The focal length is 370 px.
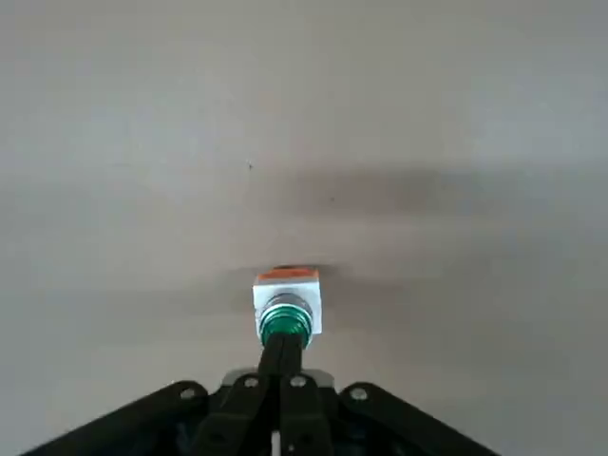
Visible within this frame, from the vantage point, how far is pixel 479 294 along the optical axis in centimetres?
25.2

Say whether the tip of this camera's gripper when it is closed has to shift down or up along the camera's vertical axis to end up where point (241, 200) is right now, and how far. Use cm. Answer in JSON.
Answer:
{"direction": "up", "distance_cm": 7.2}

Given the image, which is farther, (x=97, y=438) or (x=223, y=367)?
(x=223, y=367)

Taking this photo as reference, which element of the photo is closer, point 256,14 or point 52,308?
point 256,14

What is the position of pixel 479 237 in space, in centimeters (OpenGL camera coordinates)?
(11.6, -0.3, -24.4)

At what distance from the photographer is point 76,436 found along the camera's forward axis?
0.086m

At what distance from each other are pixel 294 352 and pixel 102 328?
184 mm

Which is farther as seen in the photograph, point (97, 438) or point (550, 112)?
point (550, 112)

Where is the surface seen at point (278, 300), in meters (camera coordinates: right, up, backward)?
(-0.014, -0.035, -0.191)

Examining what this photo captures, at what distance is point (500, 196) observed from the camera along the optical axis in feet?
0.786

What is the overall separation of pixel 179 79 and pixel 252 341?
6.97 inches

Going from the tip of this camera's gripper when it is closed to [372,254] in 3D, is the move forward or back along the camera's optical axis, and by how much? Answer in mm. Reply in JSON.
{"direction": "forward", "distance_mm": 89}

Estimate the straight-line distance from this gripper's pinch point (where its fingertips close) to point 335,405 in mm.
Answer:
55

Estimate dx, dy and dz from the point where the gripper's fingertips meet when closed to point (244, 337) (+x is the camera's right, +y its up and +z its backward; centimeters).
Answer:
(-3.4, -2.2, -9.9)

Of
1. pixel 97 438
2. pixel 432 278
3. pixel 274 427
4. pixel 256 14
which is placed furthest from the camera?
pixel 432 278

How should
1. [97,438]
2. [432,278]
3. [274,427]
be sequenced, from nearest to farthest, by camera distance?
[97,438] → [274,427] → [432,278]

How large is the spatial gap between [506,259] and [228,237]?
7.37 inches

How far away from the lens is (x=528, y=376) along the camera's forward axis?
26.3 centimetres

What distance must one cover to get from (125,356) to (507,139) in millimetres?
295

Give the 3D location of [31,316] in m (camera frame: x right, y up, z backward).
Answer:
(-0.188, -0.057, -0.250)

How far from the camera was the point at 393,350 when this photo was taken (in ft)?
0.847

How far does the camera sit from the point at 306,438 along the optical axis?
7.7 cm

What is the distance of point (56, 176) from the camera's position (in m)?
0.234

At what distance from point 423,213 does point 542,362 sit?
0.467ft

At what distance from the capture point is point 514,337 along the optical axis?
0.258 meters

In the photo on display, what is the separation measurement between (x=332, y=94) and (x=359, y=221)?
82mm

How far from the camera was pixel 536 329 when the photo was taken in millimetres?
257
